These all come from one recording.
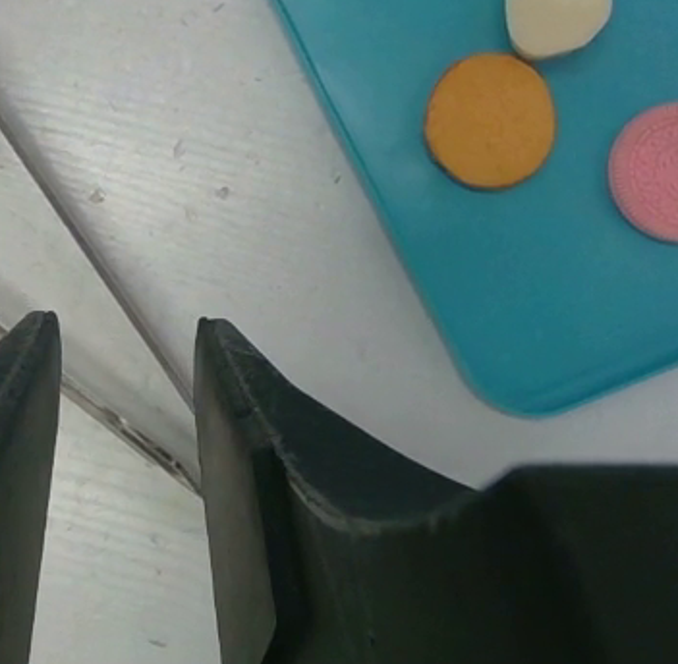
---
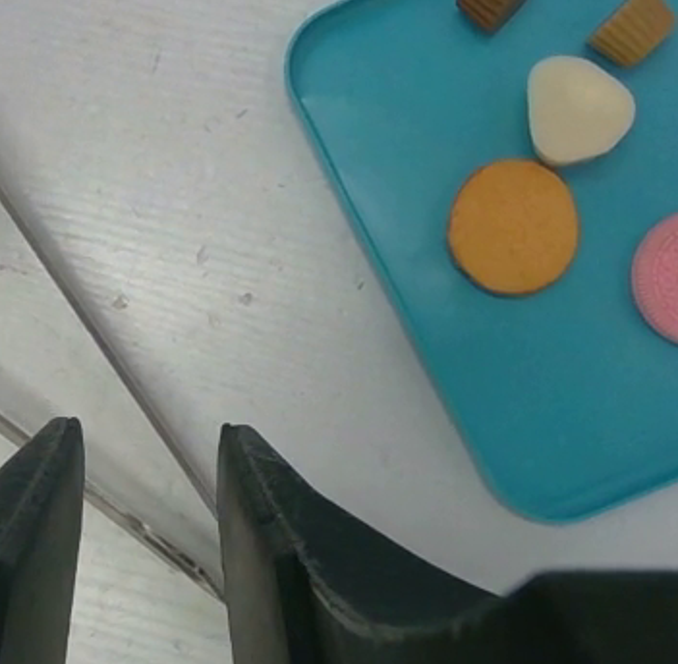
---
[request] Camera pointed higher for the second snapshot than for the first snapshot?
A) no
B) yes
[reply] B
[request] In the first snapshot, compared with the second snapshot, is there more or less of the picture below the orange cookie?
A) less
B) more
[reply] B
